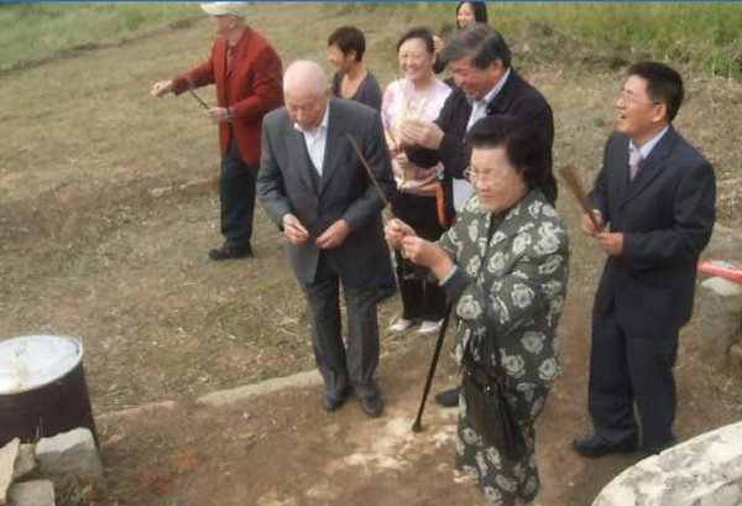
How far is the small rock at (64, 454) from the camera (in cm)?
360.9
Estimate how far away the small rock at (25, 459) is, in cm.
351.2
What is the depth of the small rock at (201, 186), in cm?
804.7
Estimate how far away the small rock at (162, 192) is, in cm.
801.6
